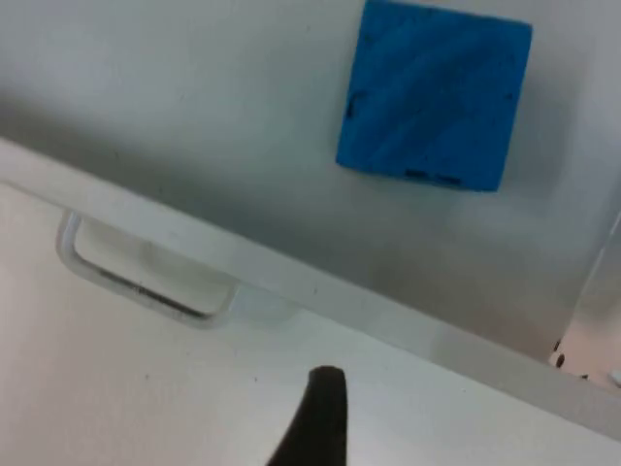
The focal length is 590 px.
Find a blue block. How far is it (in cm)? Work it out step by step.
Position in the image: (436, 97)
Endpoints: (349, 80), (516, 111)
Size in pixels = √((516 − 349)² + (111 − 80)²) = 170 px
Physical size ≈ 5.2 cm
Depth = focal length × physical size / size in pixels = 590 × 5.2 / 170 = 18.0 cm
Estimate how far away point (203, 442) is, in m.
0.240
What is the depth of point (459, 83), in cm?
18.3
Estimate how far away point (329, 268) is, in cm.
23.7
